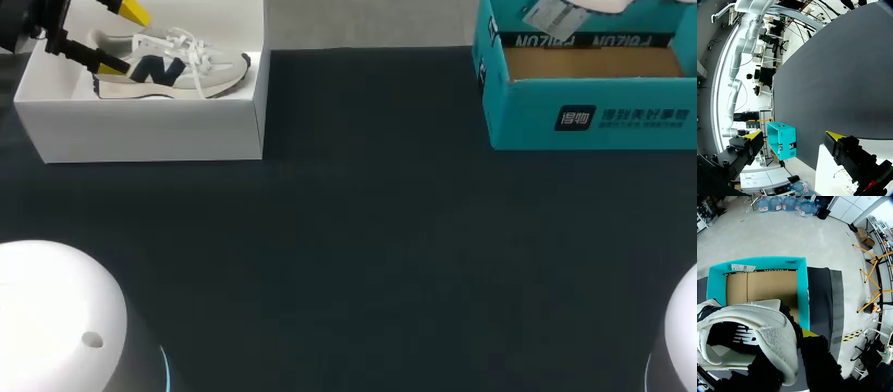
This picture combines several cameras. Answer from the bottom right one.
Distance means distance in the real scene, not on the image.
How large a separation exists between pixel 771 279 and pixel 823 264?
3.829ft

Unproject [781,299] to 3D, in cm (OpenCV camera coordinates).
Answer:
(-6.4, 2.4, 39.9)

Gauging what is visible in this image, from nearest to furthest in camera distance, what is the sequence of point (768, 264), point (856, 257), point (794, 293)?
point (768, 264), point (794, 293), point (856, 257)

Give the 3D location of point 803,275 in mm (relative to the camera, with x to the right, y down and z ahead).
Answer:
(29, -70, 309)

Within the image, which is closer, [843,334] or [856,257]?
[843,334]

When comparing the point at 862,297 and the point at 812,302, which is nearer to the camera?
the point at 812,302

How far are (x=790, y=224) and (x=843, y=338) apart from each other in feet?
8.007

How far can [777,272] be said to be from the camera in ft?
1.319

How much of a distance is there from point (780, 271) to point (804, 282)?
0.531ft

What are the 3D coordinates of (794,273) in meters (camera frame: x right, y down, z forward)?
(-0.005, -0.102, 0.415)

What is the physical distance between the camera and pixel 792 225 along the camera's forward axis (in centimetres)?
127.7

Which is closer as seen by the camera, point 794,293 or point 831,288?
point 794,293

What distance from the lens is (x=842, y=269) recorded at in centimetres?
137.1

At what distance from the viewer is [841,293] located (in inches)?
18.29

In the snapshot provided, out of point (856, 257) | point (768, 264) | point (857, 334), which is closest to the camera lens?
point (768, 264)

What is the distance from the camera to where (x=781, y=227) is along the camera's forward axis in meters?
1.240

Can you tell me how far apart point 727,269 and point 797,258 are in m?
0.308

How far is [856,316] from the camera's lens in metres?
1.378

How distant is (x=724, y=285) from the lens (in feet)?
1.117

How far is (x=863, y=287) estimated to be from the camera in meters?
1.452

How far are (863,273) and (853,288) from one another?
0.586 metres

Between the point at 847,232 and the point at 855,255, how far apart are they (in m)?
0.731

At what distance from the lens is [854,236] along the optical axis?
1.563 meters
